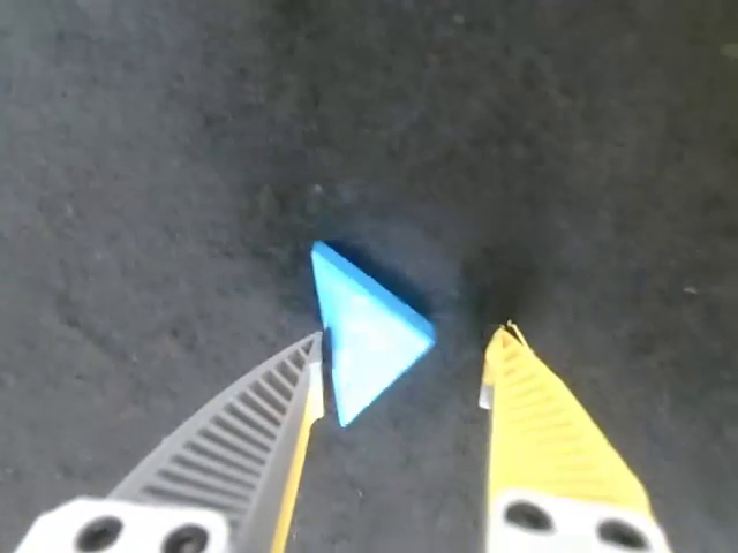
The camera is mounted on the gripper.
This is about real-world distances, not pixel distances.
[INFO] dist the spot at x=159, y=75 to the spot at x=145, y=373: 7 cm
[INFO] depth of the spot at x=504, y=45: 10 cm
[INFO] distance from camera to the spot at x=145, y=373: 13 cm
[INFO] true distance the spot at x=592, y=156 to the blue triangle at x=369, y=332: 6 cm
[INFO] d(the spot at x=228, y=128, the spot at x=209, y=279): 3 cm
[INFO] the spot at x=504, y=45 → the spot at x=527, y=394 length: 7 cm
